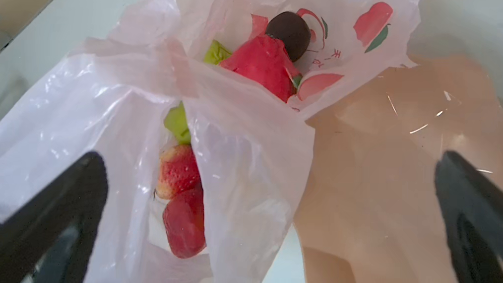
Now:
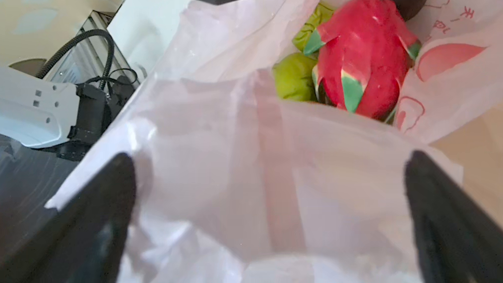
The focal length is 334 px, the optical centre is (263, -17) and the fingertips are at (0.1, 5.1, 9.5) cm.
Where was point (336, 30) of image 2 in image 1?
[235, 63]
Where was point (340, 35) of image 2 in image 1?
[239, 67]
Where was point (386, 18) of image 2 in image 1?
[276, 53]
